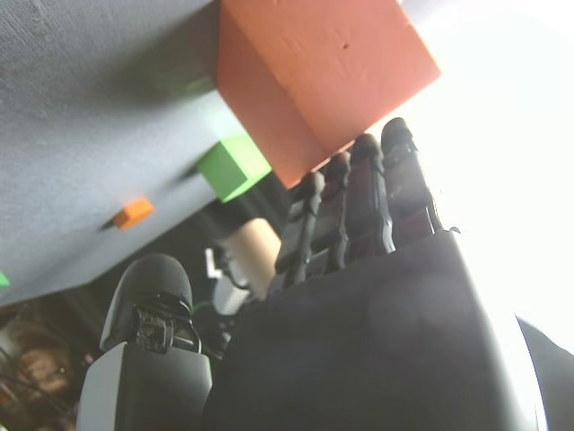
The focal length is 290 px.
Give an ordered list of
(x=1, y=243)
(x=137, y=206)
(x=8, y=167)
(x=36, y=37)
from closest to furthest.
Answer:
(x=36, y=37)
(x=8, y=167)
(x=1, y=243)
(x=137, y=206)

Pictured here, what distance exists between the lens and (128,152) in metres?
0.245

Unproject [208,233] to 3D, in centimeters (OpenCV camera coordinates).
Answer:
(-29.7, 1.4, 89.0)

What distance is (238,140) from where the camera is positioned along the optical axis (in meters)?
0.408

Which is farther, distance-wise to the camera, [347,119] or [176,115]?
[176,115]

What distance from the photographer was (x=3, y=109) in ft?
0.421

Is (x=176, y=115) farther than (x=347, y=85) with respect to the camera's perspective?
Yes

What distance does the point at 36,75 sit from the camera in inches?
4.92

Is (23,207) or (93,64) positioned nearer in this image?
(93,64)

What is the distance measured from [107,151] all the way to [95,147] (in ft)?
0.048

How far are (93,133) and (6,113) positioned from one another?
2.38 inches

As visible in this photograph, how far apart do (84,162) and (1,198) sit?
2.12 inches

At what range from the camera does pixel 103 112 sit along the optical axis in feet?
0.585

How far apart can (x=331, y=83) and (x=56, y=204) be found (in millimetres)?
241

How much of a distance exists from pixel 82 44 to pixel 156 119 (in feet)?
0.335

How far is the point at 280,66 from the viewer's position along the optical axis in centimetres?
16.2

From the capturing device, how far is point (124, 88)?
0.562 ft

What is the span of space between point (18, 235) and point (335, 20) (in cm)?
30.1

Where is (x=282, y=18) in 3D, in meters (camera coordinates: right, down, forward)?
(-0.014, -0.116, 0.162)

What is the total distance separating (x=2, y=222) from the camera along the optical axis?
21.0 cm

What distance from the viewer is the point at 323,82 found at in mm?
167

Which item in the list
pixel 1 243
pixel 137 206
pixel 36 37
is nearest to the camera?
pixel 36 37

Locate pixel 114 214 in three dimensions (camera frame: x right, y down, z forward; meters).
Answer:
(-0.239, -0.019, 0.366)
